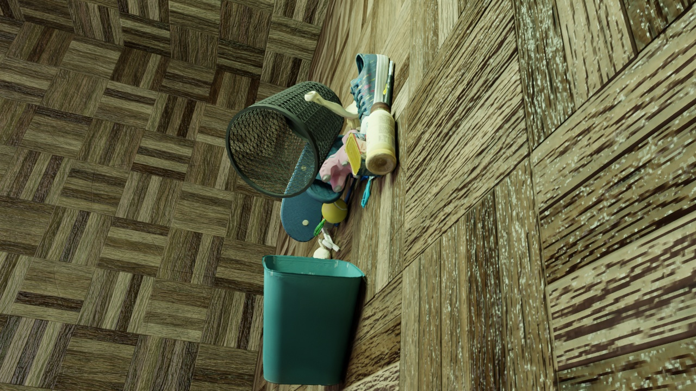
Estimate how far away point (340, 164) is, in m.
1.131
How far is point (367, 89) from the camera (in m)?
1.083
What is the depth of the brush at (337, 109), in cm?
111.4
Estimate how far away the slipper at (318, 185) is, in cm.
124.2
